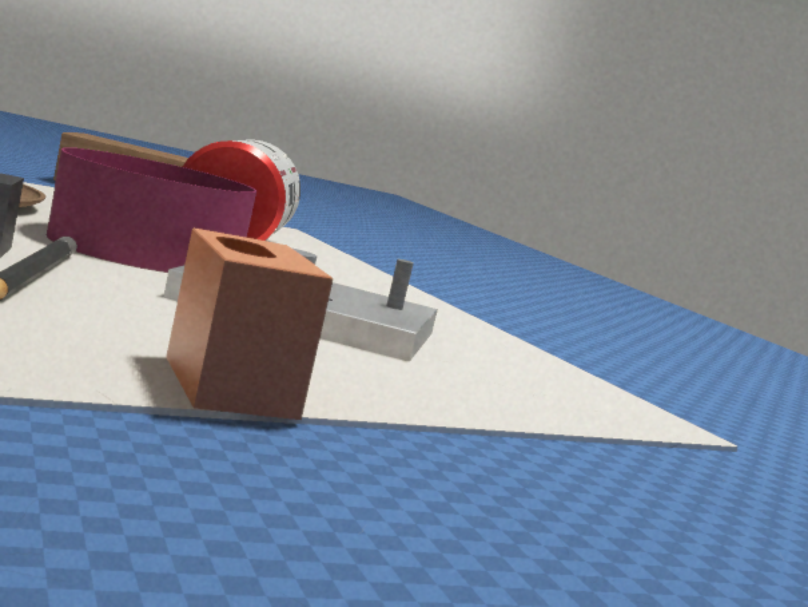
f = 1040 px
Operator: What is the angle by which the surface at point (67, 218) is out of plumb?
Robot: 1°
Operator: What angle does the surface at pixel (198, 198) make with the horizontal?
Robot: 90°
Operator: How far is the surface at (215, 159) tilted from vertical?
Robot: 0°
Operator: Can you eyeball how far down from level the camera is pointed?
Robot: 9°
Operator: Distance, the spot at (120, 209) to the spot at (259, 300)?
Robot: 9.8 in
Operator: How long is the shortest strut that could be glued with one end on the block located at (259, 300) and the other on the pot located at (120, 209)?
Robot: 7.1 in
